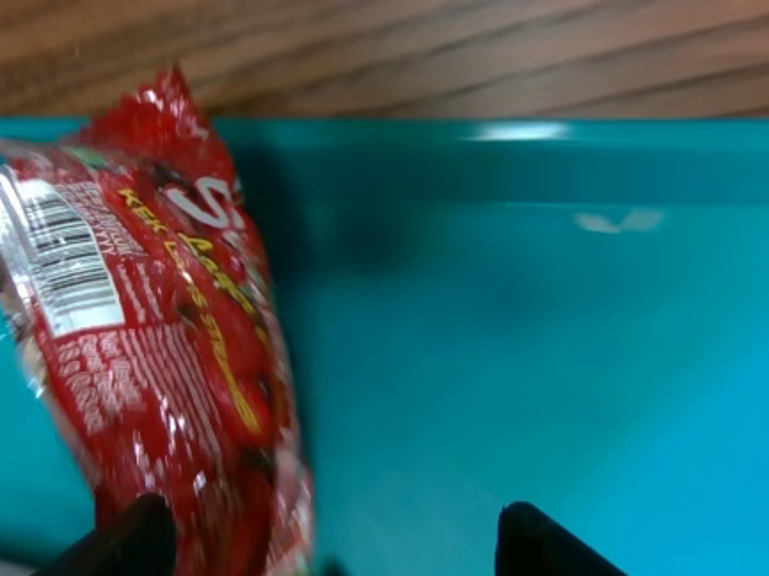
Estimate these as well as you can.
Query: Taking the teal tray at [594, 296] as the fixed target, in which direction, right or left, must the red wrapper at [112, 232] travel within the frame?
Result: right
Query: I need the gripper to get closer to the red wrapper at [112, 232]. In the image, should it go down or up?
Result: up
